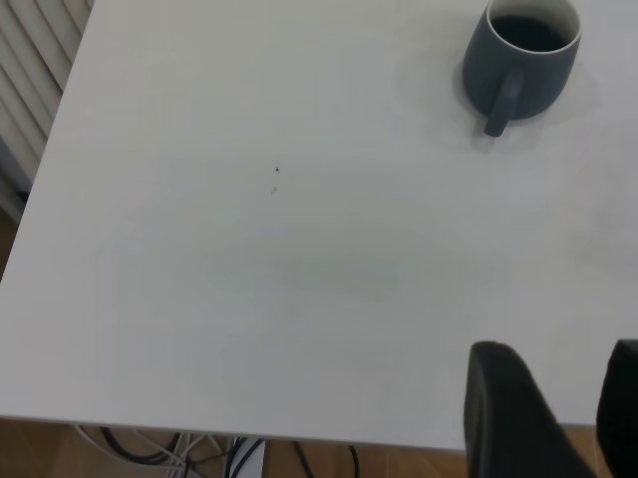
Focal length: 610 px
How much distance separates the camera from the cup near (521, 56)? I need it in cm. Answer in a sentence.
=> It's 50.1 cm away.
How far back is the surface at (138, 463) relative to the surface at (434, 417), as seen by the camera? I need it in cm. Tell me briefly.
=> Looks like 99.7 cm.
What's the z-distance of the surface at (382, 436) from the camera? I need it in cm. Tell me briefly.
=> 45.1 cm.
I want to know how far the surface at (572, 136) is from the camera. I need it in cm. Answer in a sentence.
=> The surface at (572, 136) sits about 55.6 cm away.
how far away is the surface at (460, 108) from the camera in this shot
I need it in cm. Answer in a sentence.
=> The depth is 57.4 cm.
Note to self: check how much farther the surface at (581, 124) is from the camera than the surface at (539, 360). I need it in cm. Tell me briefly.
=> Looks like 9.1 cm.
